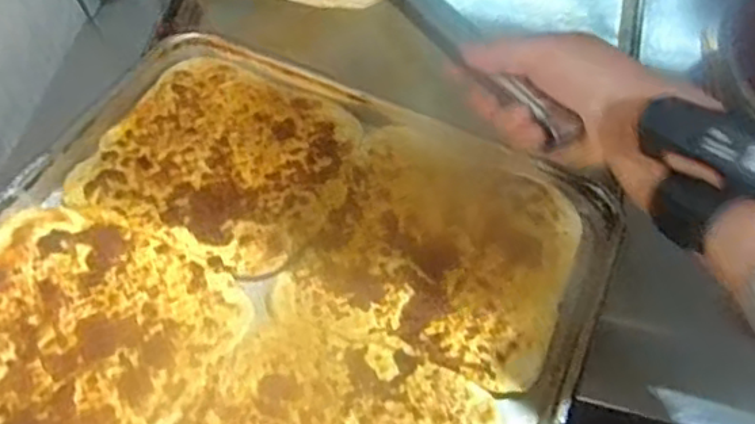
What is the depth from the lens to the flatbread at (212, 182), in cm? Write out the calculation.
Edge pixels: (112, 125), (326, 220)
Real span across the line of sight ≈ 18.0 cm
Apparent span = √((326 - 112)² + (220 - 125)²) = 234 px
Focal length ≈ 770 px
Depth = focal length · real span / apparent span = 770 · 18.0 / 234 = 59.2 cm
